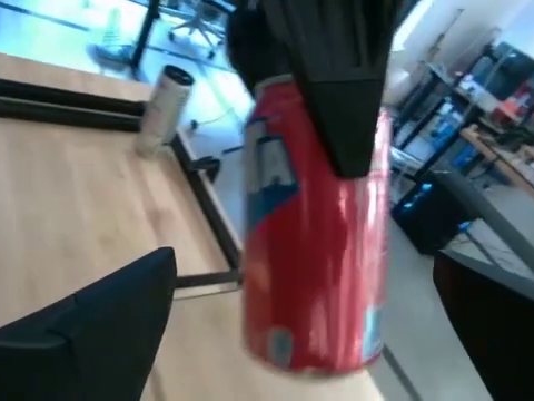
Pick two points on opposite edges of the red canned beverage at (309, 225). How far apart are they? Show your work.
Actual span ≈ 5.9 cm
Edges: (247, 224), (387, 228)
Apparent span = √((387 − 247)² + (228 − 224)²) = 140 px
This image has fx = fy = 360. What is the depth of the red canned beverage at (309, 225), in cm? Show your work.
Depth = focal length × actual span / apparent span = 360 × 5.9 / 140 = 15.2 cm
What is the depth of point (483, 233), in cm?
287.8
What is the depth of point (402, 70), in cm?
488.1
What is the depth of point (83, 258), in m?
0.44
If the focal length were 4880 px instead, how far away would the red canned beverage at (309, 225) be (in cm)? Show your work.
Depth = focal length × actual span / apparent span = 4880 × 5.9 / 140 = 205.7 cm
